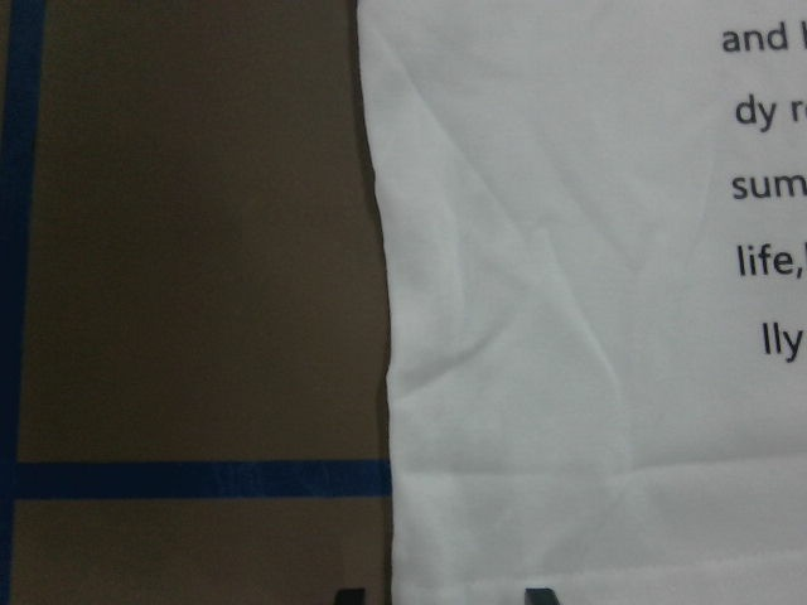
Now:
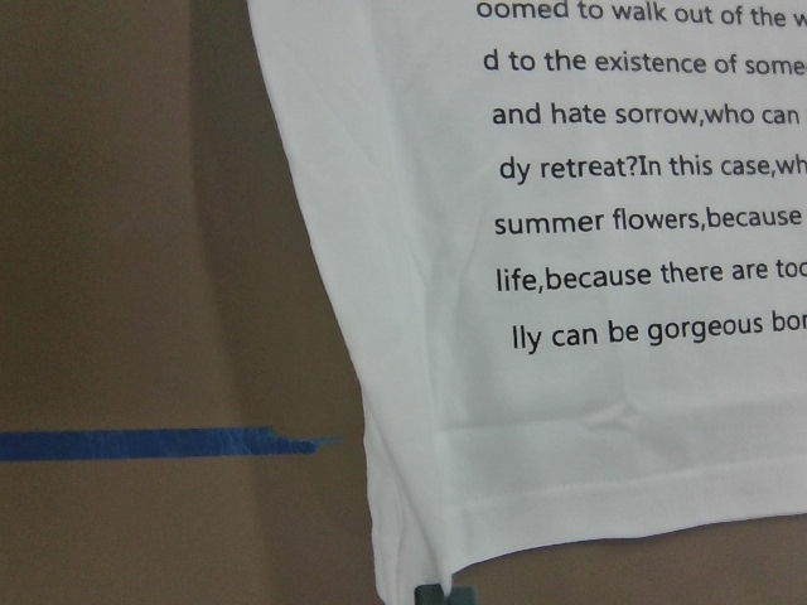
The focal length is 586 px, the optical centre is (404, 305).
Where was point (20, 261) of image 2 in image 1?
[131, 250]
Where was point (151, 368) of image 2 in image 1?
[290, 383]
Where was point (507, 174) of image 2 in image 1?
[746, 118]
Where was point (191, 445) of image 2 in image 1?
[340, 482]
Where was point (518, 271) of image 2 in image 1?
[768, 248]
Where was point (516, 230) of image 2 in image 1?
[761, 192]
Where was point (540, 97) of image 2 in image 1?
[784, 14]
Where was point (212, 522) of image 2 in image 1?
[370, 583]
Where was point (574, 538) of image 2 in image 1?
out of view
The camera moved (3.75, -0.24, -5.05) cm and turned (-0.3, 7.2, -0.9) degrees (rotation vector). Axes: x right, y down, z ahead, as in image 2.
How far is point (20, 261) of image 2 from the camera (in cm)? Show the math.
Match in image 1: (131, 250)
Lens distortion: small
Corrected for the turn = (131, 250) rotated by (0.3, -7.2, 0.9) degrees = (36, 238)
Shift in y = 238 − 261 = -23 px
Pixels from centre = 238 − 305 = -67 px
Depth = (focal length × move down − pixels from centre × move ahead) / shift = (586 × (-0.24) − (-67) × (-5.05)) / (-23) = (-140.64 − 338.35) / (-23) = -478.99 / (-23) = 20.8 cm
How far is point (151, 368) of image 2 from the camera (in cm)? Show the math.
Match in image 1: (290, 383)
Lens distortion: small
Corrected for the turn = (290, 383) rotated by (0.3, -7.2, 0.9) degrees = (210, 380)
Shift in x = 210 − 151 = 59 px
Pixels from centre = 210 − 404 = -194 px
Depth = (focal length × move right − pixels from centre × move ahead) / shift = (586 × 3.75 − (-194) × (-5.05)) / 59 = (2197.5 − 979.7) / 59 = 1217.8 / 59 = 20.6 cm
